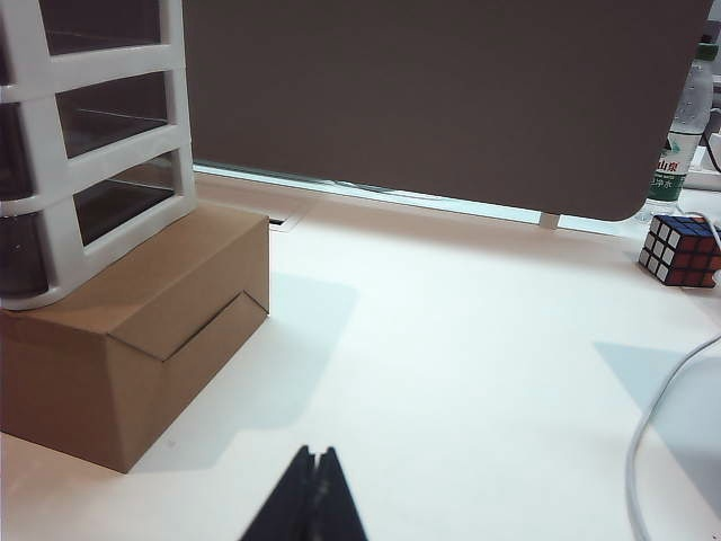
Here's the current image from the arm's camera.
- end effector tip to the box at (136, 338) distance: 20 cm
- L/R of the drawer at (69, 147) w.r.t. gripper: Left
